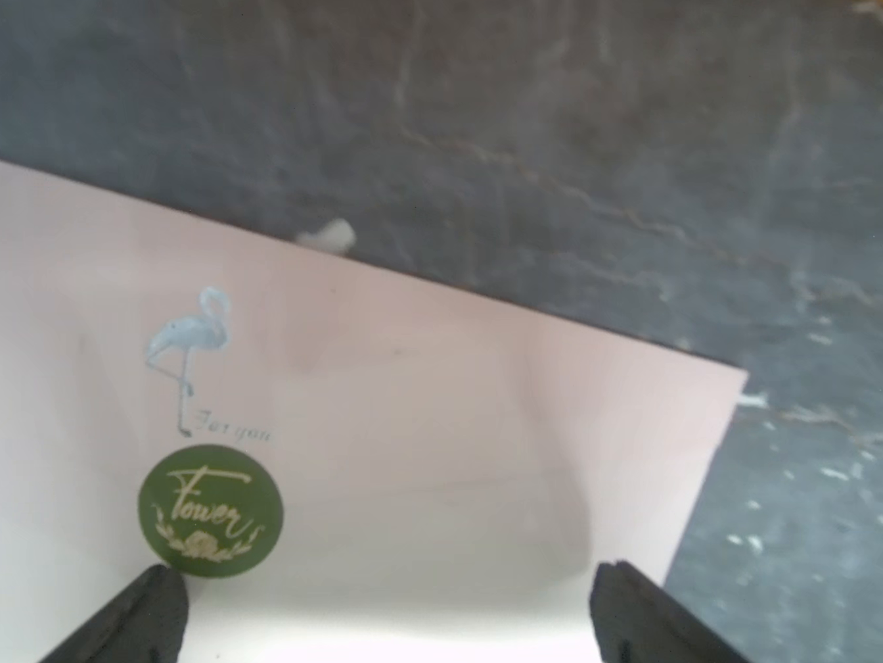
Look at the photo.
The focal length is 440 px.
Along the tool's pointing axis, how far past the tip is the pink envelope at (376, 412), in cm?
Around 1.4cm to go.

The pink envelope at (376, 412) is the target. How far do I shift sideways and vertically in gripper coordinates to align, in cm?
Move the gripper 0.2cm left and 3.2cm up.

